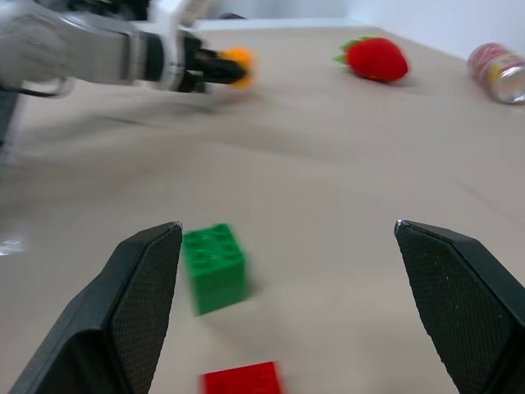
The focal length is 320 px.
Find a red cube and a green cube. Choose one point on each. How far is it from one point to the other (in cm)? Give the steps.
Red cube: at (254, 379), depth ≈ 12.9 cm
Green cube: at (216, 262), depth ≈ 17.3 cm
Difference across the image ≈ 4.4 cm
Depth difference = 17.3 − 12.9 = 4.4 cm
Total distance = √(difference across the image² + depth difference²) = √(4.4² + 4.4²) = 6.2 cm
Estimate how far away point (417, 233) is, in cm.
8.8
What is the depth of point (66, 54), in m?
0.28
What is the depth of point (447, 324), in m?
0.07
